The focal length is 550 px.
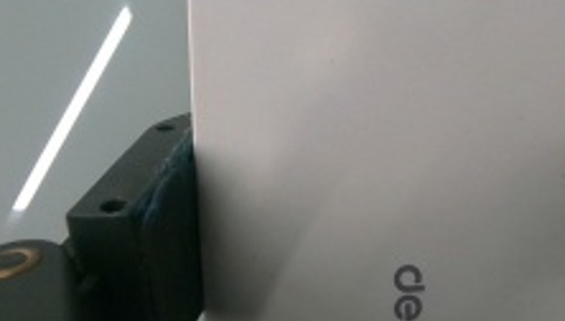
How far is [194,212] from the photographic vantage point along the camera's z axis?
93mm

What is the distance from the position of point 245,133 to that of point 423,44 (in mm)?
32

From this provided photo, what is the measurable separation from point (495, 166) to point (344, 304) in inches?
1.36

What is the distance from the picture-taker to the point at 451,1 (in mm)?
87

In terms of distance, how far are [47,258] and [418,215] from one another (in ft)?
0.18

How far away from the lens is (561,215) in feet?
0.29

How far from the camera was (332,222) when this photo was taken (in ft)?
0.30

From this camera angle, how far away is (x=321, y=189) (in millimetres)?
91

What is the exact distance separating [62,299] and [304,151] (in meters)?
0.04

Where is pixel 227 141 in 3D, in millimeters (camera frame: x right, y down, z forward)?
(-8, -3, 92)

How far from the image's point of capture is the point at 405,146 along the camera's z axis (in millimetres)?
89

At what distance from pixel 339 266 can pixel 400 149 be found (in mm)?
22

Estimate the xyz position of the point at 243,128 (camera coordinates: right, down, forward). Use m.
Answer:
(-0.006, -0.005, 0.092)

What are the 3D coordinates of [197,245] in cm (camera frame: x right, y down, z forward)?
(-1.4, 1.4, 9.3)

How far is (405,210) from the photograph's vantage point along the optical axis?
0.09m

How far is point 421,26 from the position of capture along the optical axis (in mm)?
88

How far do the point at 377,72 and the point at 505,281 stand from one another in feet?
0.14

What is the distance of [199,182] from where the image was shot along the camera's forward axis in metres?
0.09
